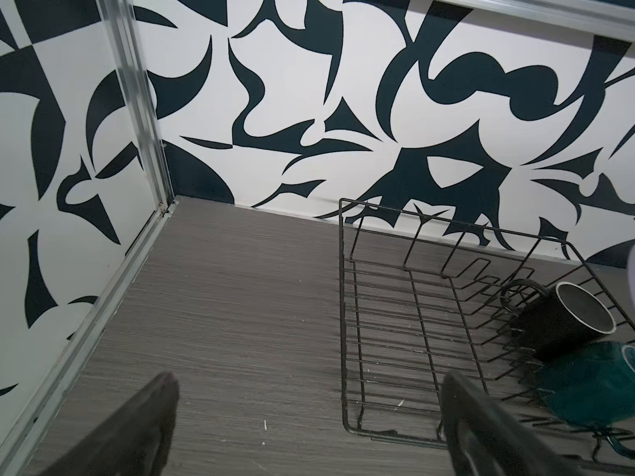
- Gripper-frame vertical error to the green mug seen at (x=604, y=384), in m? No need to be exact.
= down by 0.21
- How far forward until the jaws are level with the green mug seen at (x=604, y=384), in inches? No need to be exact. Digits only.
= 6
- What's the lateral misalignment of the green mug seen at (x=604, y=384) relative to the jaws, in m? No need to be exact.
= right by 0.36
